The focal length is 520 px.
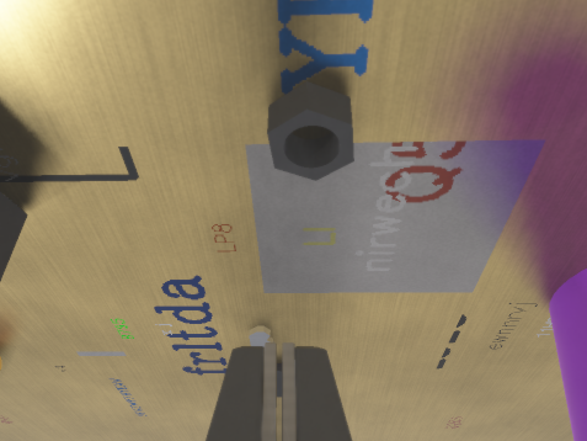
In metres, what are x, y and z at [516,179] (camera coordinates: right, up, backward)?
(0.050, 0.009, -0.120)

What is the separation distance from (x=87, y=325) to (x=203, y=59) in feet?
0.39

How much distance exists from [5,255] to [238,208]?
5.6 cm

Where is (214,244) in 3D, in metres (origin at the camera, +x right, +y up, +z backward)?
(-0.021, -0.007, -0.140)

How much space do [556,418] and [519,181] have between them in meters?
0.17

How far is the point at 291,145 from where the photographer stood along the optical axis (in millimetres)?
107

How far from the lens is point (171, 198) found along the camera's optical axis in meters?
0.13

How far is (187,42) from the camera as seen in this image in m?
0.09

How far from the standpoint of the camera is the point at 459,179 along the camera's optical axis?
4.73 inches

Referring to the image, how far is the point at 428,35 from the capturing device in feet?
0.30

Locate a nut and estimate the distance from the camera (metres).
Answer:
(310,111), 0.095 metres

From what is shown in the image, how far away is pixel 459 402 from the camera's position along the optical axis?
0.23m

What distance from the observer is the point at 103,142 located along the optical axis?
4.41 inches

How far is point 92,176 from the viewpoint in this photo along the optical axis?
12.0cm
